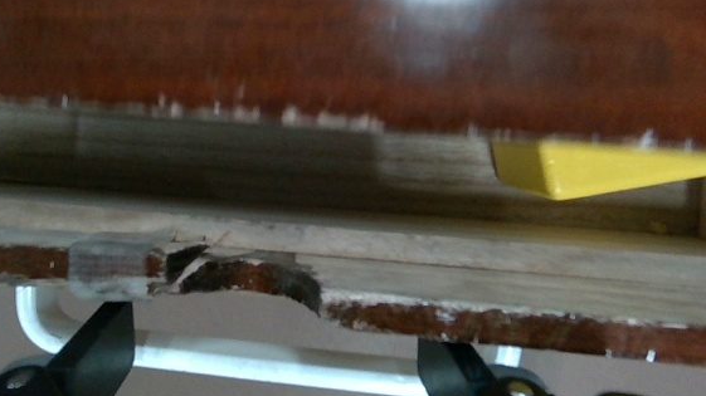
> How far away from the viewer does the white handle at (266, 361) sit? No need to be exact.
19 cm
